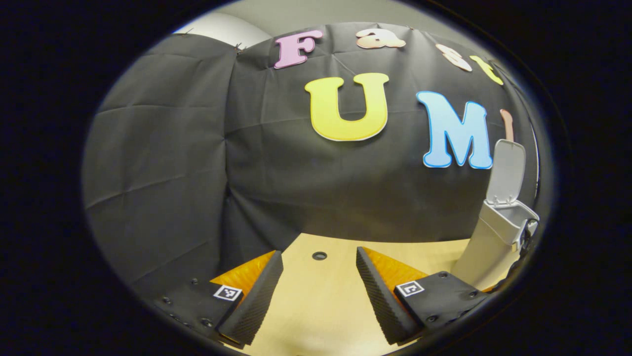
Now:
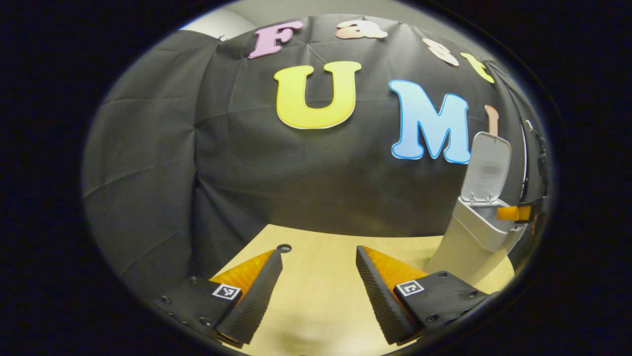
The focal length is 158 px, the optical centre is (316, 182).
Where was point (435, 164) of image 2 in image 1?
[462, 171]
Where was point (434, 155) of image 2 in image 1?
[461, 162]
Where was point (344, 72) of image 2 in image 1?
[374, 84]
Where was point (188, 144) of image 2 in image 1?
[218, 154]
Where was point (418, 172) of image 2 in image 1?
[448, 179]
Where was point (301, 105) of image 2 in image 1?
[336, 117]
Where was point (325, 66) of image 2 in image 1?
[354, 78]
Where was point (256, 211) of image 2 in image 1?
[289, 220]
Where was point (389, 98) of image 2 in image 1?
[417, 109]
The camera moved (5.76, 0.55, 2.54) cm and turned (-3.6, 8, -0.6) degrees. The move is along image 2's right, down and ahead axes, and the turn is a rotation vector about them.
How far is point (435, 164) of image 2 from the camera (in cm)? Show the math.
Match in image 1: (462, 171)
Lens distortion: too large to triangulate
Depth by eye ≈ 48.5 cm
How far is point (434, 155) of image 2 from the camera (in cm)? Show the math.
Match in image 1: (461, 162)
Lens distortion: too large to triangulate
Depth by eye ≈ 47.3 cm
